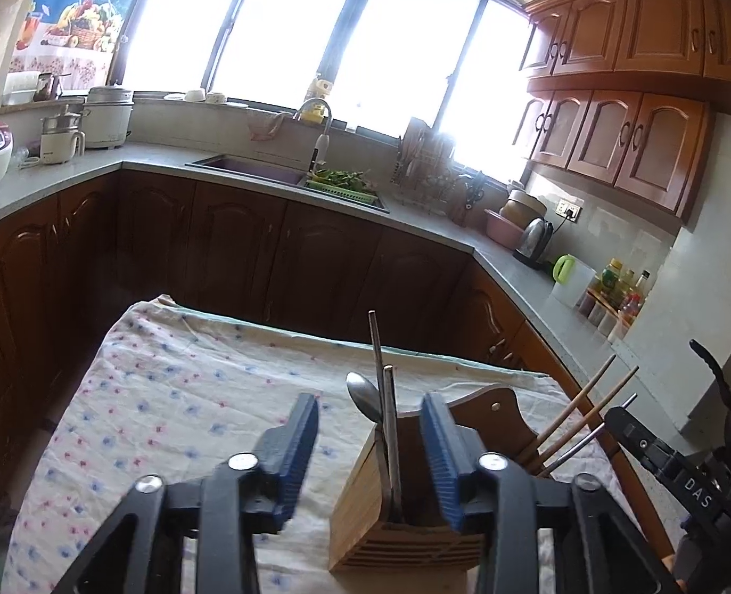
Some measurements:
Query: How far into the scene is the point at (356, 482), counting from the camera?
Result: Approximately 20.6 cm.
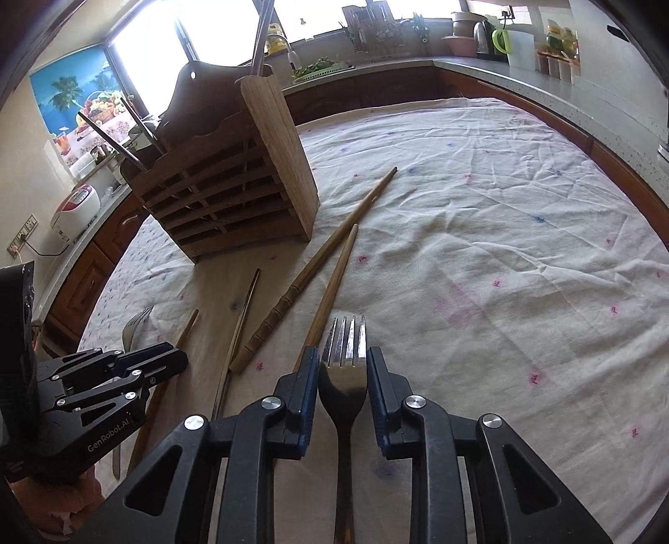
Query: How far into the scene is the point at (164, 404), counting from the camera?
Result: Approximately 14.6 cm.
